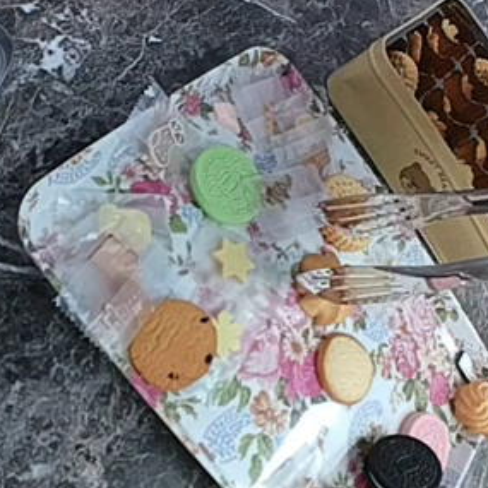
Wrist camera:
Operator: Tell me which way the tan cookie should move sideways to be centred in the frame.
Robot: Left.
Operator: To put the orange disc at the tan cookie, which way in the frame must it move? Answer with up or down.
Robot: Up.
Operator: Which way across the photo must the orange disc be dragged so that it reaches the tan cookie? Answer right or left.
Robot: Right.
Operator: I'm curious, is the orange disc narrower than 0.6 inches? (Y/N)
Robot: N.
